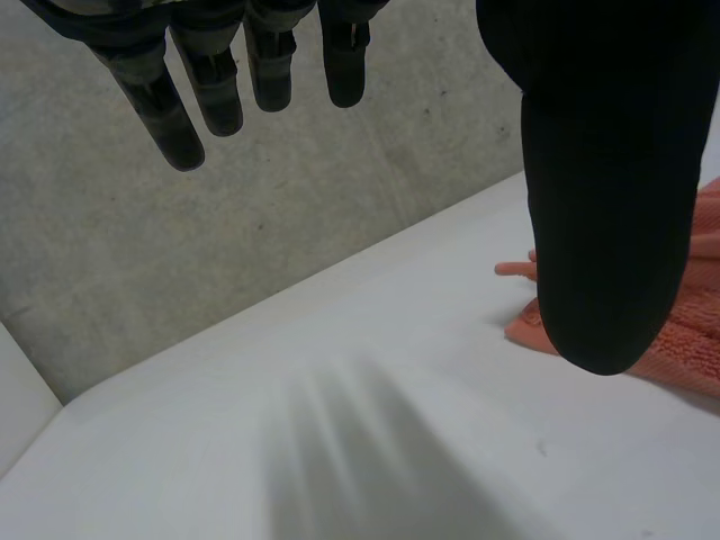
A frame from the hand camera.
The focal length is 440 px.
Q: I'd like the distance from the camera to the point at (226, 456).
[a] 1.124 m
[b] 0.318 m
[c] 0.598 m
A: b
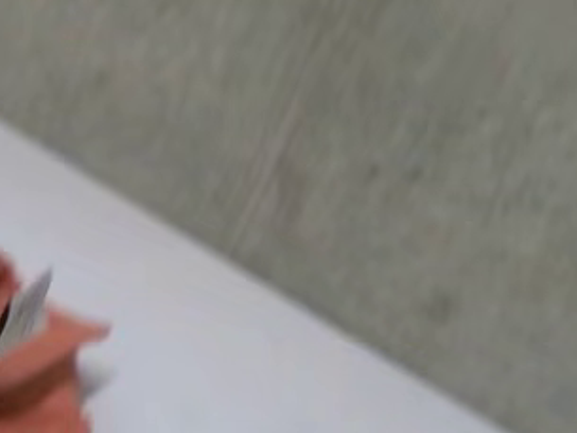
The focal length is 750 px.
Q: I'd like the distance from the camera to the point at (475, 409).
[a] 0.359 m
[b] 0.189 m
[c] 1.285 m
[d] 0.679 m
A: d
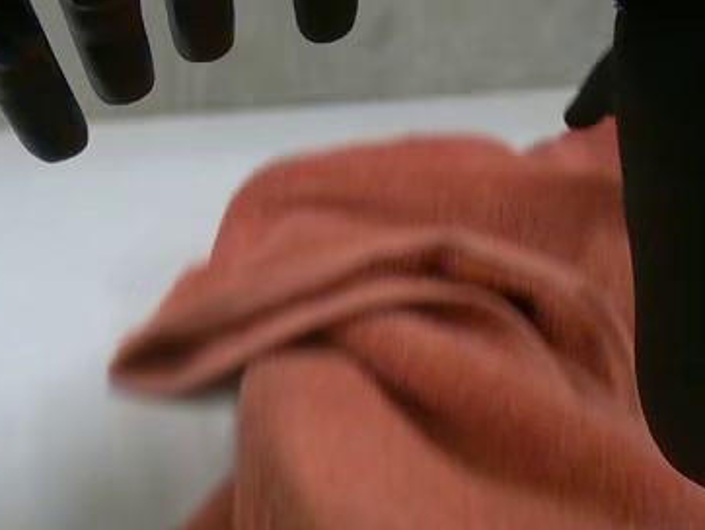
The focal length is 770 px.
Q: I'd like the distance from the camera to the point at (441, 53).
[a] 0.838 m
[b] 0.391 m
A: a
